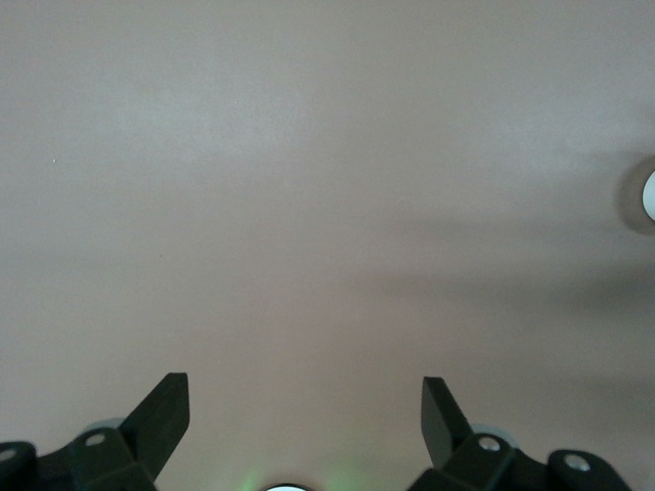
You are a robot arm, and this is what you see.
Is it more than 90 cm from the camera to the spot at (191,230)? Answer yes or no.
no

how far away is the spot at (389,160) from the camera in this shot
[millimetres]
approximately 576 mm

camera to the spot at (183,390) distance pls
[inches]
approximately 5.9 in

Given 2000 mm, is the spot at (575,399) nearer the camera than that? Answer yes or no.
yes

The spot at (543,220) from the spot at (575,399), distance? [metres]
approximately 0.300 m

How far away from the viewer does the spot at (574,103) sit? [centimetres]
approximately 55.8 cm

